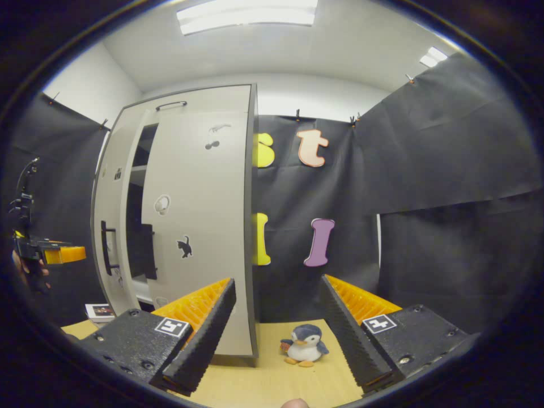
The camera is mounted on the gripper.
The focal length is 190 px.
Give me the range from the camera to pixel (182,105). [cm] 44.6 cm.
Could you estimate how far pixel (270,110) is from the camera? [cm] 111.6 cm.
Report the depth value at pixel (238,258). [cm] 39.8 cm.
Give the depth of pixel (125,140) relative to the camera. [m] 0.424 m.
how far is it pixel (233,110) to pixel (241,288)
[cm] 53.8 cm.
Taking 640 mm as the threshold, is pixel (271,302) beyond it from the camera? Yes.
